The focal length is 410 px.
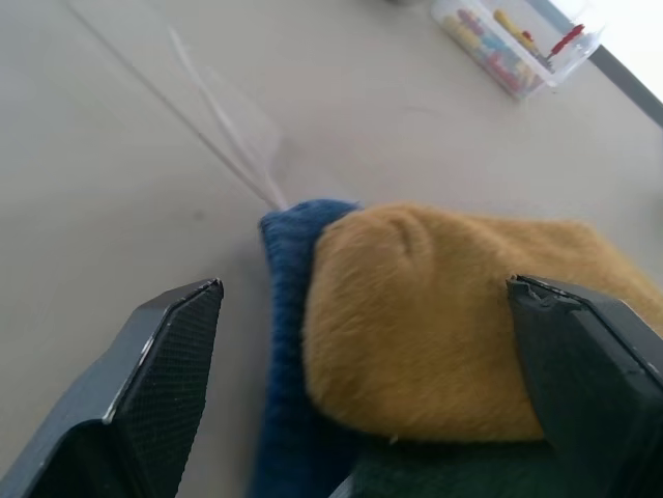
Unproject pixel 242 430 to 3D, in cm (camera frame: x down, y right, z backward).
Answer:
(4.2, -1.9, -9.4)

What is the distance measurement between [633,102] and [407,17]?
283mm

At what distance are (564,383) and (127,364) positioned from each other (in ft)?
0.25

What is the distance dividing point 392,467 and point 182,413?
43 mm

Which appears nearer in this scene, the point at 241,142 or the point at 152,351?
the point at 152,351

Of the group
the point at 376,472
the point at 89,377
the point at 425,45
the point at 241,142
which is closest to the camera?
the point at 89,377

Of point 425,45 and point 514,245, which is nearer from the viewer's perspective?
point 514,245

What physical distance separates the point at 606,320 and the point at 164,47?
17.1 cm

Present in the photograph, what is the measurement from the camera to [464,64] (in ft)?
0.90

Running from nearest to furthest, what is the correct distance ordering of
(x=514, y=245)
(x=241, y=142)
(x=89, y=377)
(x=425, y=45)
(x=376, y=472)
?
(x=89, y=377)
(x=376, y=472)
(x=514, y=245)
(x=241, y=142)
(x=425, y=45)

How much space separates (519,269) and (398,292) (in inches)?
1.61

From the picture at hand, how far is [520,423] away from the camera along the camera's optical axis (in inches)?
3.39

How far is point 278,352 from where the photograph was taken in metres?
0.09

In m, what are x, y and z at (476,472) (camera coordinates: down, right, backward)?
(0.046, 0.031, -0.084)

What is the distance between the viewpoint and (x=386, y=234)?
0.10 m

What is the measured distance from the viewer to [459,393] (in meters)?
0.09

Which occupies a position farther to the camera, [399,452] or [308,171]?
[308,171]

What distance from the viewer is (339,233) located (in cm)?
10.0

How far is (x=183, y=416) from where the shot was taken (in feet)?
0.24

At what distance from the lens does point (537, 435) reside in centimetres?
8.5

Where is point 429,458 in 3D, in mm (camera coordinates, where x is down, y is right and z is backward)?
(43, 21, -84)

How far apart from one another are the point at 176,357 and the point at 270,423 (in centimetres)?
2.9

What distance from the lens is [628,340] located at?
64 millimetres
